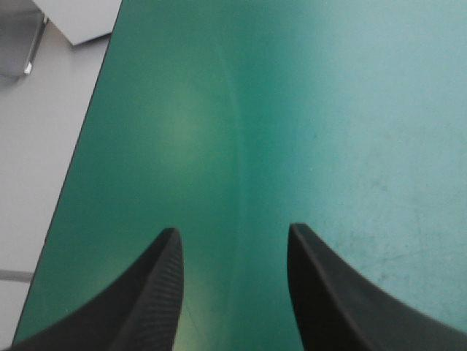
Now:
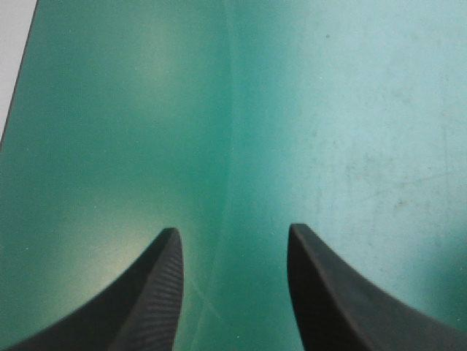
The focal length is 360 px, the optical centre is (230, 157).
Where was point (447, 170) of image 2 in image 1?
[422, 248]
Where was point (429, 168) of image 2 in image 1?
[406, 246]
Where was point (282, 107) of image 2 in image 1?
[280, 193]
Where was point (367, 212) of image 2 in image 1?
hidden
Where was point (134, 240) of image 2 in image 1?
hidden
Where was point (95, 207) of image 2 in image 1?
hidden
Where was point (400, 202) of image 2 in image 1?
[382, 276]
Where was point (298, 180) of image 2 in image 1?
hidden
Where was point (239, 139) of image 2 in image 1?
[245, 220]
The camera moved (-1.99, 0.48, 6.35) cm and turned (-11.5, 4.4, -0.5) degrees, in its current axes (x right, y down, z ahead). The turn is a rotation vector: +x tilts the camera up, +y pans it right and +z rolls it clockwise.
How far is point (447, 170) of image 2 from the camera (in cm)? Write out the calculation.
Match in image 1: (422, 248)
Lens distortion: small
Without the rotation = (422, 248) rotated by (11.5, -4.4, 0.5) degrees = (382, 173)
Disparity in x = 382 - 447 = -65 px
Pixels from centre = 382 - 230 = 152 px
Depth = (focal length * move right - pixels from centre * move ahead) / disparity = (360 * (-1.99) - 152 * 6.35) / (-65) = (-716.4 - 965.2) / (-65) = -1681.6 / (-65) = 25.9 cm
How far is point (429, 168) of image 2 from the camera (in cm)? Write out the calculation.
Match in image 1: (406, 246)
Lens distortion: small
Without the rotation = (406, 246) rotated by (11.5, -4.4, 0.5) degrees = (368, 172)
Disparity in x = 368 - 429 = -61 px
Pixels from centre = 368 - 230 = 138 px
Depth = (focal length * move right - pixels from centre * move ahead) / disparity = (360 * (-1.99) - 138 * 6.35) / (-61) = (-716.4 - 876.3) / (-61) = -1592.7 / (-61) = 26.1 cm
